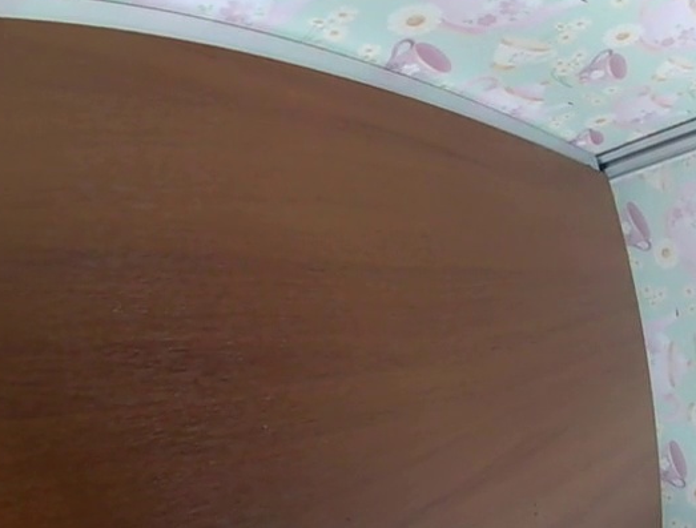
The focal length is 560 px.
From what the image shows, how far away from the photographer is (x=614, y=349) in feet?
1.74

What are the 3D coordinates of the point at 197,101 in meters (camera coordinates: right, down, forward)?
(-0.076, -0.083, 0.270)

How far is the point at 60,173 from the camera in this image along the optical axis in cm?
21.4

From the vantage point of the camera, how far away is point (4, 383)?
0.582 feet

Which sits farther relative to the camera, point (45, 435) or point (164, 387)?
point (164, 387)

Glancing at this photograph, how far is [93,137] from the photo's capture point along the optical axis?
22.8 cm

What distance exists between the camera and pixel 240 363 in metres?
0.25

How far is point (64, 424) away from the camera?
0.19 meters

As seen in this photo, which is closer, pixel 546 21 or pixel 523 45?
pixel 546 21

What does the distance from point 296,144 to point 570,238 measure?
1.051 feet

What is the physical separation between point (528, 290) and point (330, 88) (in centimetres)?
22.2

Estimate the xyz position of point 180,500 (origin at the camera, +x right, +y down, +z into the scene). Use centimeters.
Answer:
(-7.0, 9.7, 21.1)

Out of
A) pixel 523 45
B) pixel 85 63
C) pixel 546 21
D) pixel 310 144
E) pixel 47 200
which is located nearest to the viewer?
pixel 47 200

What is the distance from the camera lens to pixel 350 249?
31.3cm

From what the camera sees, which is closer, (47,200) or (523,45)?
(47,200)

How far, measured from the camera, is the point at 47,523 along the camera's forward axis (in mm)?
172

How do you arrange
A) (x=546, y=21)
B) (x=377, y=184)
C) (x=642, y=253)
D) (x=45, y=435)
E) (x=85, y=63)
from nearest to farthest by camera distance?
1. (x=45, y=435)
2. (x=85, y=63)
3. (x=377, y=184)
4. (x=546, y=21)
5. (x=642, y=253)

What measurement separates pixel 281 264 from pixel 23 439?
150mm

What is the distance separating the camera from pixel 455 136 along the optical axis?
41.8 cm

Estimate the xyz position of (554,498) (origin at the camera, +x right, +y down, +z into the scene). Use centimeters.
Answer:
(16.5, 18.1, 39.3)

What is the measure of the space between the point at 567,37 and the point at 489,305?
231 mm

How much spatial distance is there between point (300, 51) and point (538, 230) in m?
0.26

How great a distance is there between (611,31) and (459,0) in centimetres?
14.9
